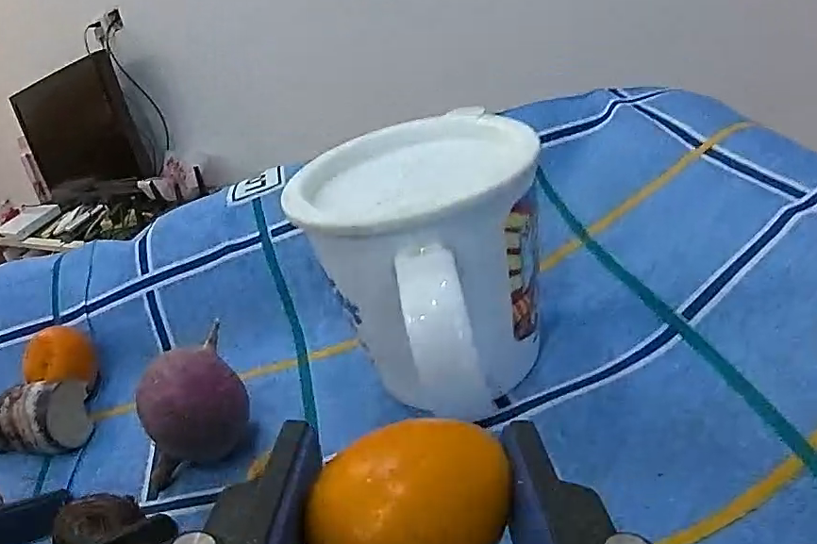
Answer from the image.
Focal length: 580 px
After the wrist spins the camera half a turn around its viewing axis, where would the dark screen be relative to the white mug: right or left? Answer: Right.
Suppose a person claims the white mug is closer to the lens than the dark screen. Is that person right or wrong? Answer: Right.
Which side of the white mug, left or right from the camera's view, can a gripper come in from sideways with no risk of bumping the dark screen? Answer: Right.
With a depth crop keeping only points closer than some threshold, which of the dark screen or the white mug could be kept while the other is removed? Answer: The white mug.
